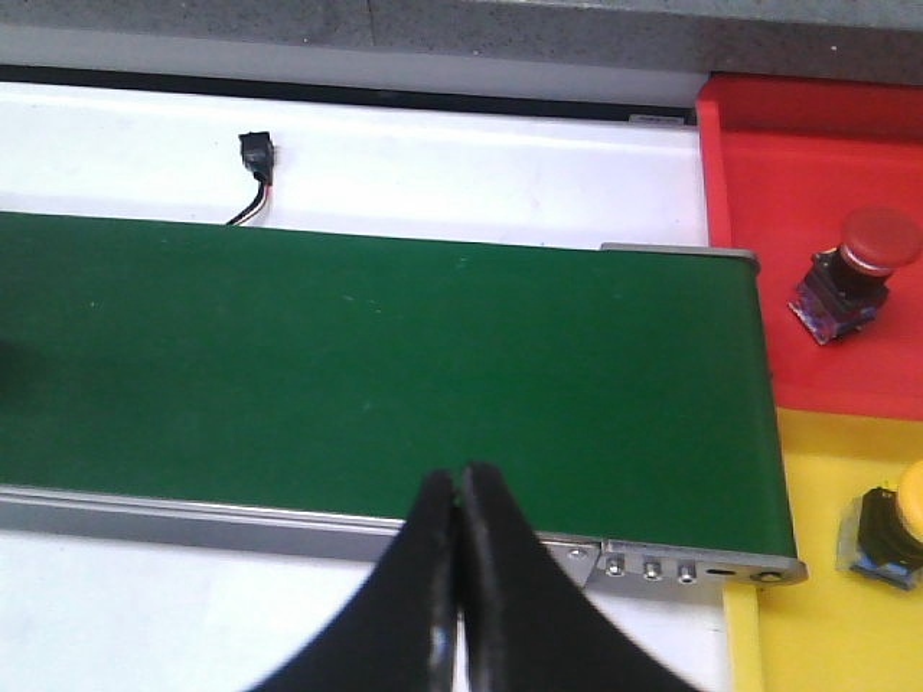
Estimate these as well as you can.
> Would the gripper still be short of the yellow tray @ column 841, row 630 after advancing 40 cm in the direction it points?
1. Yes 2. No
2
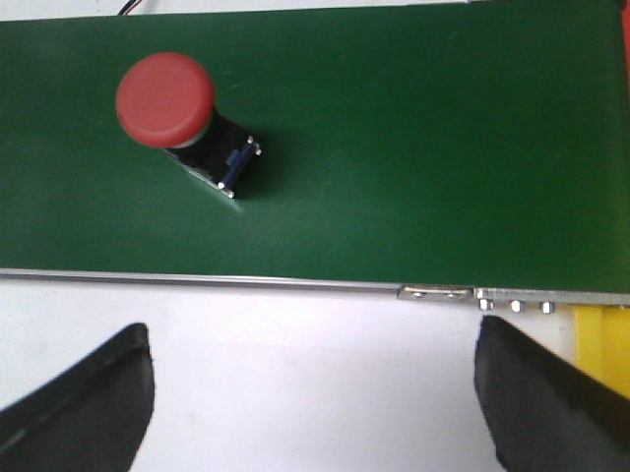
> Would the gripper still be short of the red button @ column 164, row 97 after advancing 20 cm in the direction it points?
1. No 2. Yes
1
